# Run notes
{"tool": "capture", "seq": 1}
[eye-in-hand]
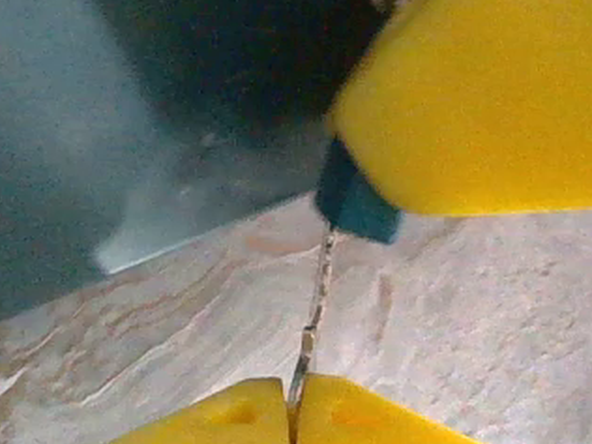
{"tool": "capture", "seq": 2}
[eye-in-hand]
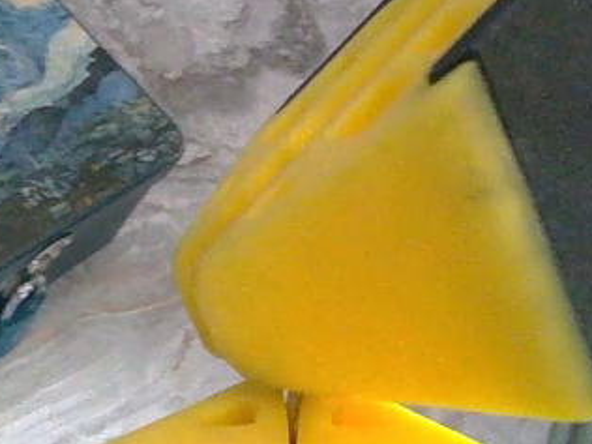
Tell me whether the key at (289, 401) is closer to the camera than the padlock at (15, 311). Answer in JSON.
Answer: {"value": true}
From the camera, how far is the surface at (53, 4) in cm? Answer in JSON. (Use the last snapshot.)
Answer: {"value_cm": 32.0}
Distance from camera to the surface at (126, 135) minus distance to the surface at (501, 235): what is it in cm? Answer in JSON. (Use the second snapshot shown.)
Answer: {"value_cm": 24.6}
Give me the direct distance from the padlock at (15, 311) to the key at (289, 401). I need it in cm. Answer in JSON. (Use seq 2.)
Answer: {"value_cm": 22.5}
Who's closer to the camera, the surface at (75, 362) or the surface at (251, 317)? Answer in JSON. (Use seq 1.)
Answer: {"value": "surface at (75, 362)"}
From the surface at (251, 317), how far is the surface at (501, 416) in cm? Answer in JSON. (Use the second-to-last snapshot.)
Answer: {"value_cm": 9.4}
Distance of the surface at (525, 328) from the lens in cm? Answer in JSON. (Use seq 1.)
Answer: {"value_cm": 26.9}
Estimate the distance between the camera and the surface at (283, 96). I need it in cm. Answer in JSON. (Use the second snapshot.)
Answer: {"value_cm": 52.2}
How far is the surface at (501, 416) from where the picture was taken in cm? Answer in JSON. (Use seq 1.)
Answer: {"value_cm": 24.3}
